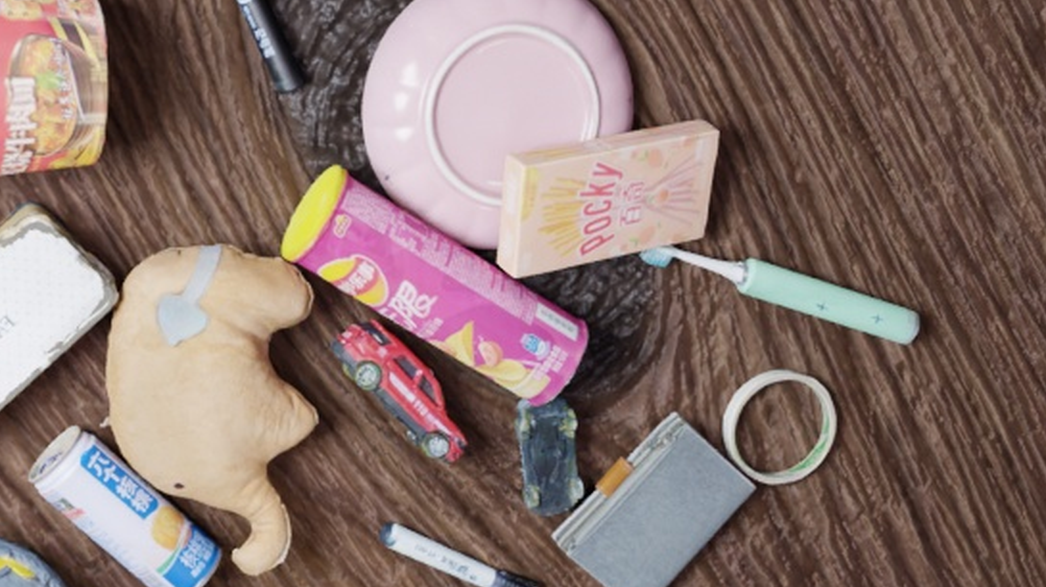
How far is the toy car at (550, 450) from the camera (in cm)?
126.5
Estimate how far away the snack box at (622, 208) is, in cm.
119.9
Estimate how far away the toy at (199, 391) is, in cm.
117.9
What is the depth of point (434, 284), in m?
1.161
